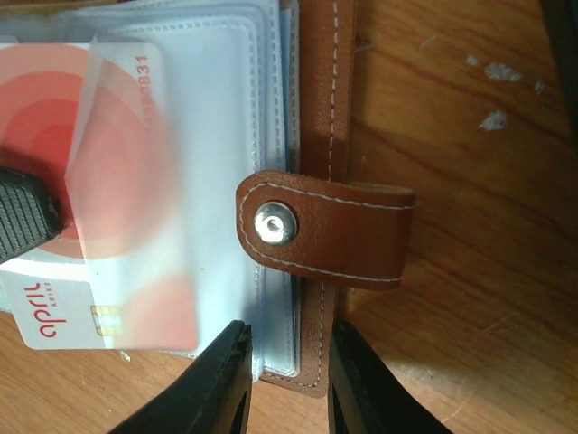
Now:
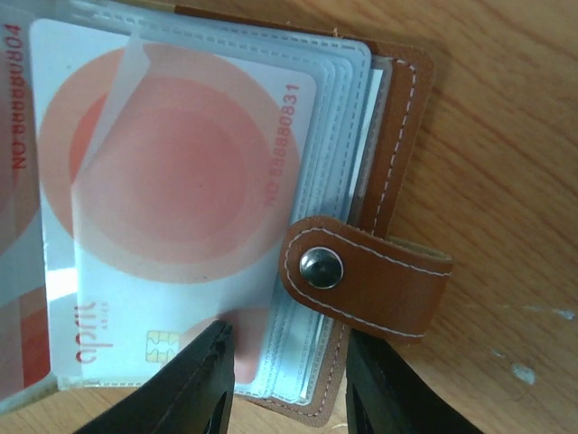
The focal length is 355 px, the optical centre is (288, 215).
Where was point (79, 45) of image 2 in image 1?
out of view
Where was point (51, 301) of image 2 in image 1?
out of view
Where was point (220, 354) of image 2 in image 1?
on the gripper
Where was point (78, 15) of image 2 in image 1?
out of view
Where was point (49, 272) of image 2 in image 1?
out of view
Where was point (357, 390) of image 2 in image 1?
on the gripper
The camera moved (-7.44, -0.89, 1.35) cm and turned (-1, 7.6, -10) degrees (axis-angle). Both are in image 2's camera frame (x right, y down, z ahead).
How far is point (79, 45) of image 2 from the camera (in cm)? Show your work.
In image 1: out of view, so can't triangulate
Depth by eye ≈ 7.8 cm
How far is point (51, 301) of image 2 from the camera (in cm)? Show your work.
In image 1: out of view, so can't triangulate
Depth by eye ≈ 9.4 cm
